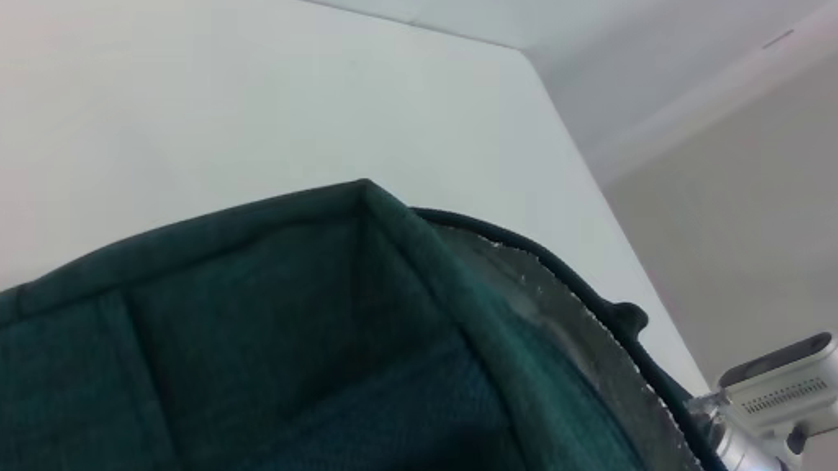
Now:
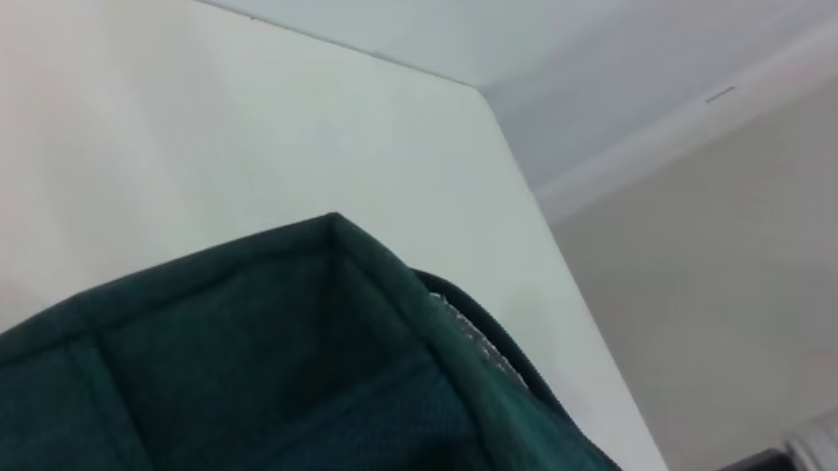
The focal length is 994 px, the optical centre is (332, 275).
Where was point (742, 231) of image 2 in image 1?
[807, 179]
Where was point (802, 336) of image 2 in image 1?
out of view
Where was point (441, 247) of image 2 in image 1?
[483, 213]
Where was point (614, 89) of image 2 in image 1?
[663, 42]
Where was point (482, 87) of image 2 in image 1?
[526, 49]
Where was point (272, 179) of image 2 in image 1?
[308, 154]
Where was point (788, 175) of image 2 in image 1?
out of view
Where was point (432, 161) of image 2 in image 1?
[473, 126]
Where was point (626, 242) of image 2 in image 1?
[686, 197]
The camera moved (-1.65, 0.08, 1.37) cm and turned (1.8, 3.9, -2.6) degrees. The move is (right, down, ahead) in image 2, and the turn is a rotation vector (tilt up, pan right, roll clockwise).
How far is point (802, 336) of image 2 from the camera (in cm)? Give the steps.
In image 1: out of view, so can't triangulate
Depth by eye ≈ 152.0 cm
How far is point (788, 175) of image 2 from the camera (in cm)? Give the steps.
In image 1: out of view, so can't triangulate
Depth by eye ≈ 145.7 cm
